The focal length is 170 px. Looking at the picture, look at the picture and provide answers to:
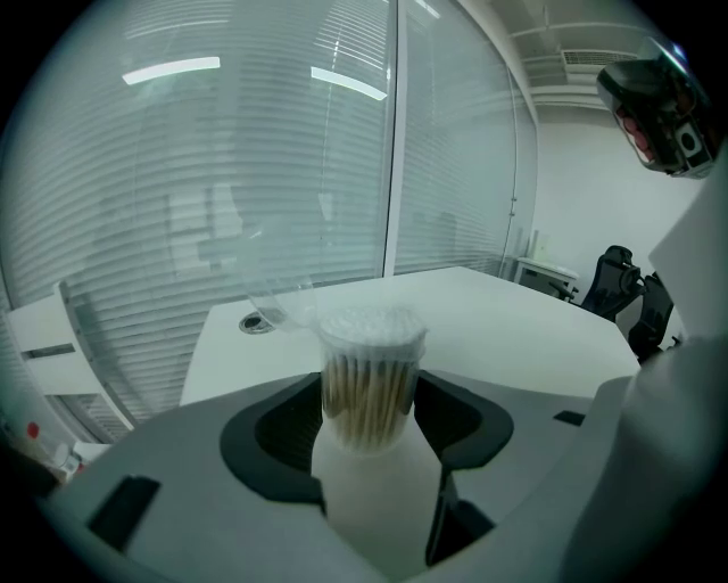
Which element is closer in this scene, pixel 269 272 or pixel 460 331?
pixel 460 331

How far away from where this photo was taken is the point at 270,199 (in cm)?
25.7

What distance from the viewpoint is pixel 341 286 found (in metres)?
0.376

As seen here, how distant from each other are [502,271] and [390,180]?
124.5 cm

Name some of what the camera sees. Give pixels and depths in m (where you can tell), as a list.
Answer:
- clear lid [280, 300]
- white table [518, 331]: 0.227 m
- upright cotton swab container [370, 383]: 0.068 m

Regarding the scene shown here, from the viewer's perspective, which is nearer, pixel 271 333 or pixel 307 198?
pixel 271 333

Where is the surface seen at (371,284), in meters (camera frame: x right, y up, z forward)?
(0.014, 0.016, 0.393)

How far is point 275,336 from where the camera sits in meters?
0.194

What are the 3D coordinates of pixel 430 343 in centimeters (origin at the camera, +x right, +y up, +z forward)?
(8.2, -6.6, 20.4)

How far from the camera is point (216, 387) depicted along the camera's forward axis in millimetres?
114

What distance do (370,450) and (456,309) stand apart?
281mm

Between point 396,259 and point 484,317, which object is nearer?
point 484,317

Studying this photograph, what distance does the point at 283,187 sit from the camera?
261mm

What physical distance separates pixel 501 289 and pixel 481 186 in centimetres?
51.1

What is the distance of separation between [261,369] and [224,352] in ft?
0.190

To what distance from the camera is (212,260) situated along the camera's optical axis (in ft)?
0.766

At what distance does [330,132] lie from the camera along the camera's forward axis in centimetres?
26.2

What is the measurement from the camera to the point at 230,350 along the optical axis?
161 millimetres
